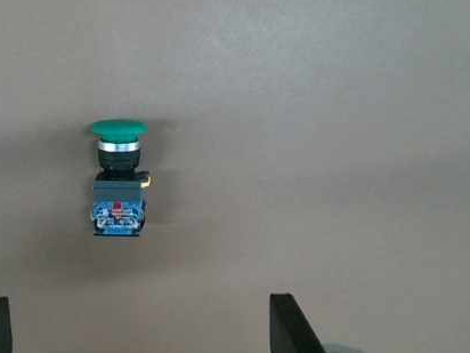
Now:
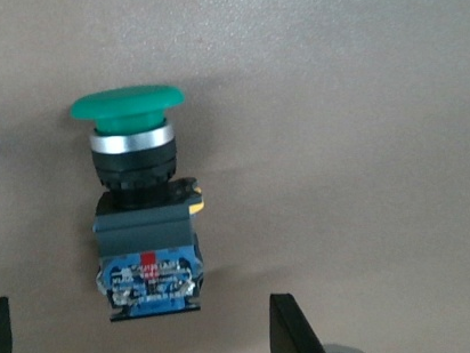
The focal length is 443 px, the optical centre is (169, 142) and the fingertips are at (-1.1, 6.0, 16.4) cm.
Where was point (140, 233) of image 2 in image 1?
[115, 192]
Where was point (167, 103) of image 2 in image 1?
[139, 131]
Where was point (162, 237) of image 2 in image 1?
[125, 196]
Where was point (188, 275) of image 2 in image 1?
[136, 218]
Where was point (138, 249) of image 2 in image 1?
[113, 200]
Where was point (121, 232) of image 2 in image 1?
[106, 190]
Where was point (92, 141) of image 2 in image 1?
[99, 143]
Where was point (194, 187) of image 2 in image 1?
[146, 175]
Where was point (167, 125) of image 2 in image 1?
[137, 141]
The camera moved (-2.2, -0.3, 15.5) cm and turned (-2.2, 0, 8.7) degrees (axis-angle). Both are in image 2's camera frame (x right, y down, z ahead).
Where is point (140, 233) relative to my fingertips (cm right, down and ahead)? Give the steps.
Match in image 1: (115, 192)
Lens distortion: small
Corrected for the turn = (115, 192) rotated by (2.2, 0, -8.7) degrees = (122, 182)
Shift in y = 182 − 233 = -51 px
Pixels from centre = 182 − 142 = 40 px
Depth = (focal length × move down − pixels from centre × move ahead) ÷ shift = (443 × (-0.3) − 40 × 15.5) ÷ (-51) = (-132.9 − 620) ÷ (-51) = -752.9 ÷ (-51) = 14.8 cm
Right of the camera = (x − centre x) × depth ÷ focal length = (140 − 169) × 14.8 ÷ 443 = -1.0 cm
Down from the camera = (y − centre y) × depth ÷ focal length = (233 − 142) × 14.8 ÷ 443 = 3.0 cm
From the fingertips = (right, down, depth) − fingertips = (-1.0, 3.0, 14.8) − (-1.1, 6.0, 16.4) = (0.1, -3.0, -1.6) cm
Would the fingertips close on that exact spot? no
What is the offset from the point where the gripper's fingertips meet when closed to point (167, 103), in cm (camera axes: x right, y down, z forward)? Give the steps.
Match in image 1: (139, 131)
Lens distortion: small, but there's too little parallax to triangulate reliably
Depth ≈ 14.4 cm
Right of the camera = (x − centre x) × depth ÷ focal length = (167 − 169) × 14.4 ÷ 443 = -0.1 cm
Down from the camera = (y − centre y) × depth ÷ focal length = (103 − 142) × 14.4 ÷ 443 = -1.3 cm
From the fingertips = (right, down, depth) − fingertips = (-0.1, -1.3, 14.4) − (-1.1, 6.0, 16.4) = (1.0, -7.3, -2.0) cm
Would the fingertips close on that exact spot? no
